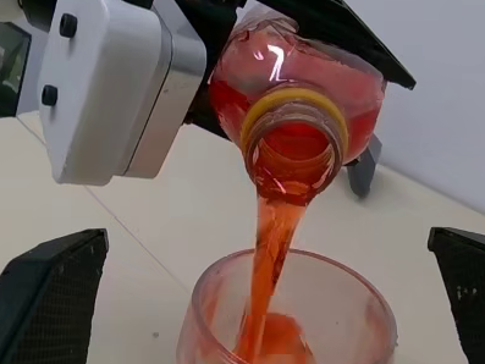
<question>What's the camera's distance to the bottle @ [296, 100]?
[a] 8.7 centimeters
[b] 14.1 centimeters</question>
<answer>[b]</answer>
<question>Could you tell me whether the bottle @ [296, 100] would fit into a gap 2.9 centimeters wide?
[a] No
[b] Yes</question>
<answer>[a]</answer>
